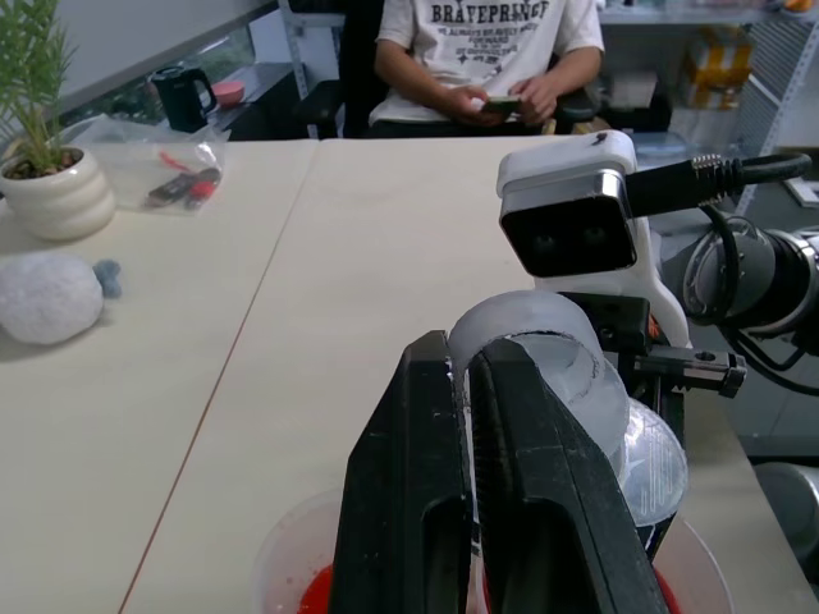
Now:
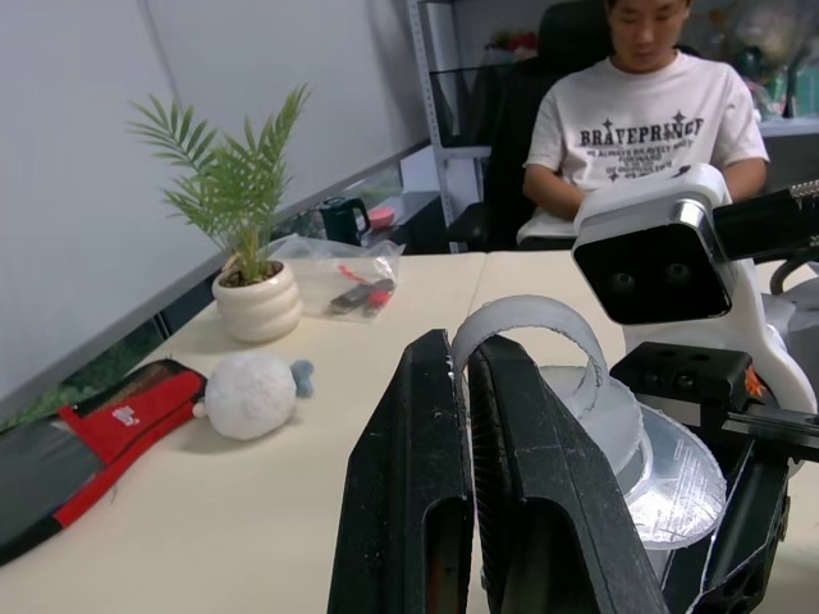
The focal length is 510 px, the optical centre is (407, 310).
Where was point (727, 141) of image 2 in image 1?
[569, 27]
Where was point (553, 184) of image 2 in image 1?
[404, 63]
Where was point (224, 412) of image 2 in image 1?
[18, 318]
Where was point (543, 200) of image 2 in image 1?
[394, 80]
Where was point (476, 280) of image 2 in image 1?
[307, 169]
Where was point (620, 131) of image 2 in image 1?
[470, 8]
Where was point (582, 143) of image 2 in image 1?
[434, 19]
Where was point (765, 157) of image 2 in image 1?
[601, 47]
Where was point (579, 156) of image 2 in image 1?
[430, 34]
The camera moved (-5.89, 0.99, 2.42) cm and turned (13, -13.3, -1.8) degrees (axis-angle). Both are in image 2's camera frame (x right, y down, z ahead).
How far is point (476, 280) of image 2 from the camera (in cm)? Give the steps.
Same point in image 1: (307, 169)
Lens distortion: small
Without the rotation = (307, 169) rotated by (-13, 13.3, 1.8) degrees = (431, 289)
Parallax in x = 431 - 476 = -45 px
Pixels from centre = 431 - 407 = 24 px
Depth = (focal length * move right - pixels from centre * move ahead) / parallax = (510 * (-5.89) - 24 * 2.42) / (-45) = (-3003.9 - 58.08) / (-45) = -3061.98 / (-45) = 68.0 cm
